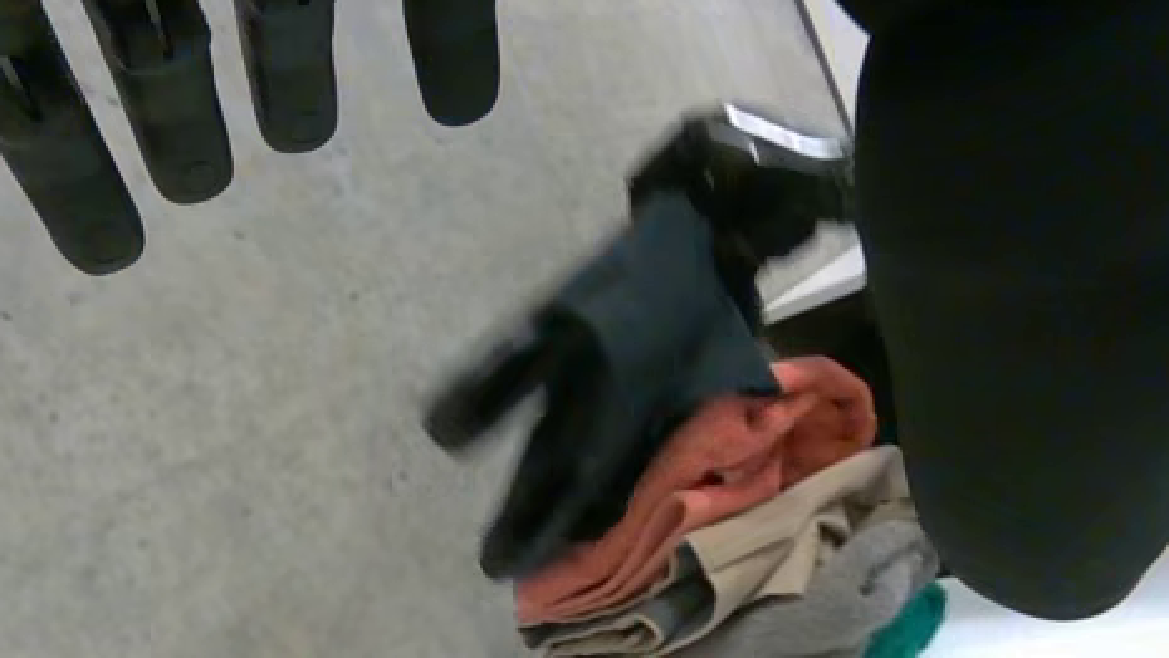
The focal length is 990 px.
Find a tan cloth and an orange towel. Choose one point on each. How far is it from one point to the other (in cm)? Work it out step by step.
Tan cloth: at (765, 551), depth: about 53.1 cm
Orange towel: at (737, 450), depth: about 53.3 cm
Difference in the image plane: about 5.6 cm
Depth difference = 53.3 - 53.1 = 0.2 cm
Distance = sqrt(difference in the image plane^2 + depth difference^2) = sqrt(5.6^2 + 0.2^2) = 5.6 cm
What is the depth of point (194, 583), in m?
0.736
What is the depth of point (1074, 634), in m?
0.558
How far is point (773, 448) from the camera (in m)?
0.562
